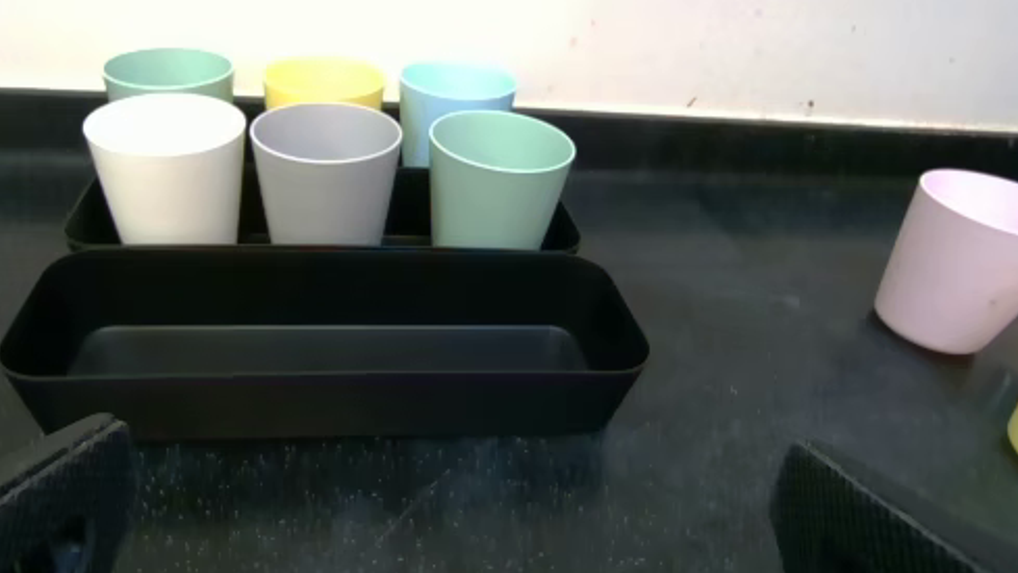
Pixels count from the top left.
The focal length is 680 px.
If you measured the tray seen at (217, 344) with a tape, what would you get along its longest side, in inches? Around 11 in long.
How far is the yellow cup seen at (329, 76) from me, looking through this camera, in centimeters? Estimated at 46 cm.
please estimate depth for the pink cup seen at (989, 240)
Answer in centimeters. 35 cm from the camera.
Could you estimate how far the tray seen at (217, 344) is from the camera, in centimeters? Somewhere near 34 cm.
